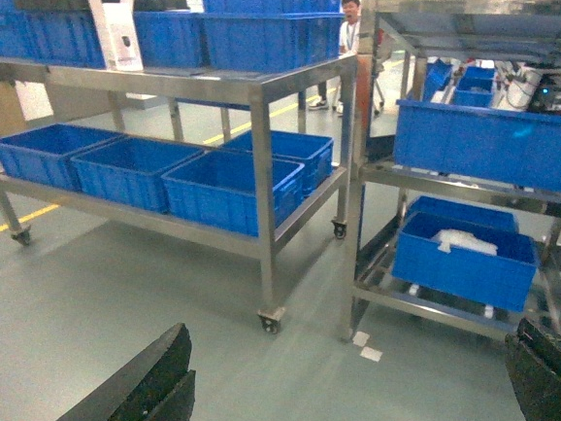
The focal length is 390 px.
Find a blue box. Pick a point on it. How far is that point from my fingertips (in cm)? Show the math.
Where the fingertips would meet: at (353, 328), depth: about 10.0 cm
Blue box: at (508, 147), depth: about 97.9 cm
Ahead = object depth - fingertip depth = 97.9 - 10.0 = 87.9 cm
Right of the fingertips: about 46.3 cm
Down from the fingertips: about -25.5 cm
Distance = sqrt(ahead^2 + right^2 + down^2) = sqrt(87.9^2 + 46.3^2 + (-25.5)^2) = 102.6 cm
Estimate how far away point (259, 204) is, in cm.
120.5
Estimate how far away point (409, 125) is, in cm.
106.3
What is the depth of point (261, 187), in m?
1.17
